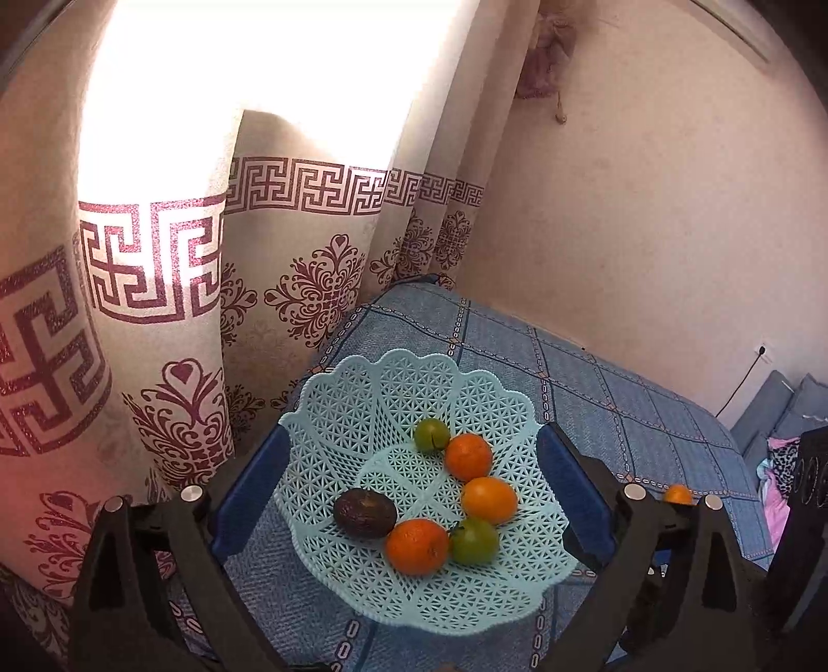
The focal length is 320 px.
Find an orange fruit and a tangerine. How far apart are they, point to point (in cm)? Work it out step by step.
Orange fruit: pixel (418, 542), depth ≈ 15.4 cm
Tangerine: pixel (467, 458), depth ≈ 22.4 cm
Offset across the image ≈ 4.6 cm
Depth offset = 22.4 − 15.4 = 7.0 cm
Total distance = √(offset across the image² + depth offset²) = √(4.6² + 7.0²) = 8.4 cm
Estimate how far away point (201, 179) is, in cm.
8.5
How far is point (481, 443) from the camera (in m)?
0.23
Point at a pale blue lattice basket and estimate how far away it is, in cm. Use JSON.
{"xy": [352, 425], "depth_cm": 23.6}
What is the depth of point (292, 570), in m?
0.14
